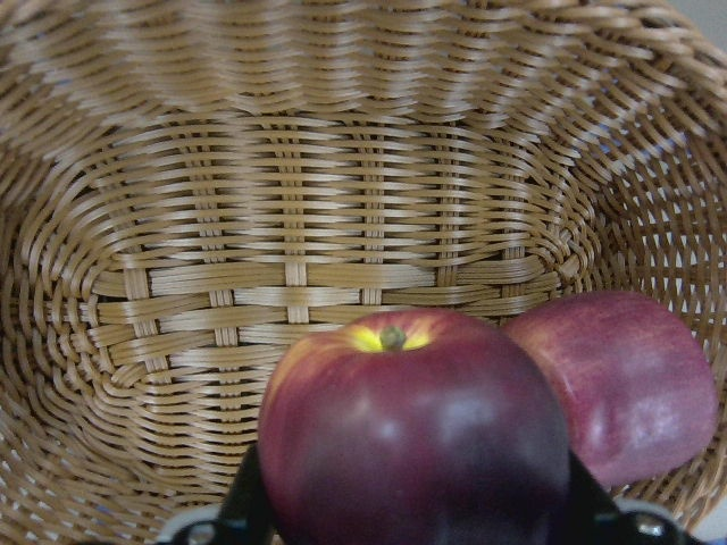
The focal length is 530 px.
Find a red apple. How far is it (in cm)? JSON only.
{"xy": [412, 428], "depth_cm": 11.4}
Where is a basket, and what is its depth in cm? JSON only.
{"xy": [235, 178], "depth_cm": 21.2}
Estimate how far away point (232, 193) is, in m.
0.212
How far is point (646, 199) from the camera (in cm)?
23.8
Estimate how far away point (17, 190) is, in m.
0.189
